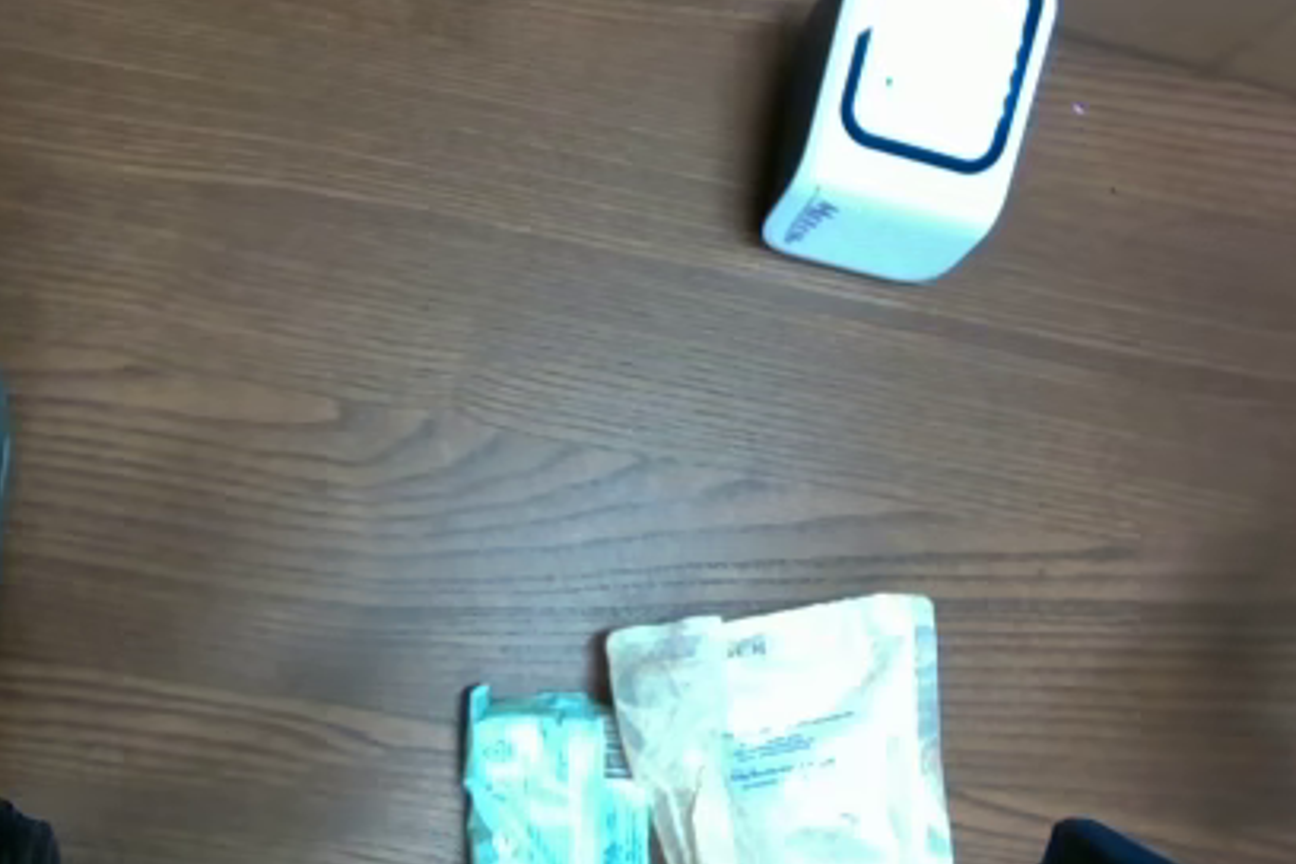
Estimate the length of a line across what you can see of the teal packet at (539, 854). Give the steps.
Actual size ≈ 6.7 cm
Endpoints: (470, 856), (645, 852)
Size in pixels = sqrt((645 - 470)^2 + (856 - 852)^2) = 175 px
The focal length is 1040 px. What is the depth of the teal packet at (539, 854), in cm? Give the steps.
Depth = focal length * actual size / size in pixels = 1040 * 6.7 / 175 = 39.8 cm
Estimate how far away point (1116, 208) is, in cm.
50.9
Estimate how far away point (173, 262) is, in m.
0.428
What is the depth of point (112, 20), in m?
0.438
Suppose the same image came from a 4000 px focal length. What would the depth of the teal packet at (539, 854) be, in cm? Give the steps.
Depth = focal length * actual size / size in pixels = 4000 * 6.7 / 175 = 153.1 cm
